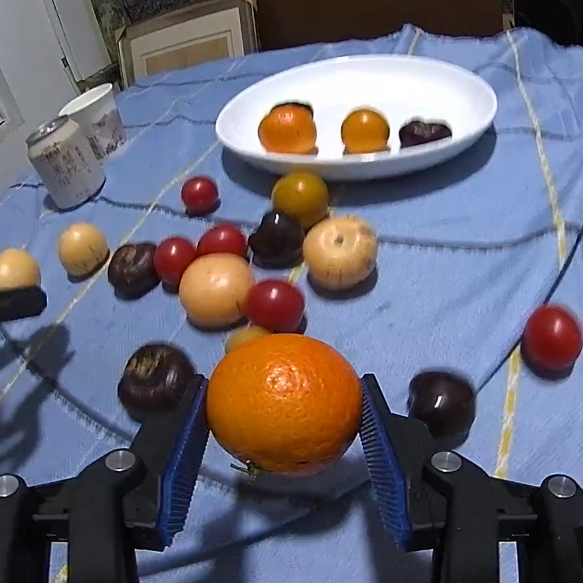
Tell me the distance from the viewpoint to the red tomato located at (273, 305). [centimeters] 19.7 centimeters
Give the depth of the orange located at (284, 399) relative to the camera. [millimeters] 95 millimeters
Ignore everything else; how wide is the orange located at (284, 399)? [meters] 0.041 meters
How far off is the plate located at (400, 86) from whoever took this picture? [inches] 15.2 inches
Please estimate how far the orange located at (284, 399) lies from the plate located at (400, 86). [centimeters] 39.7 centimeters
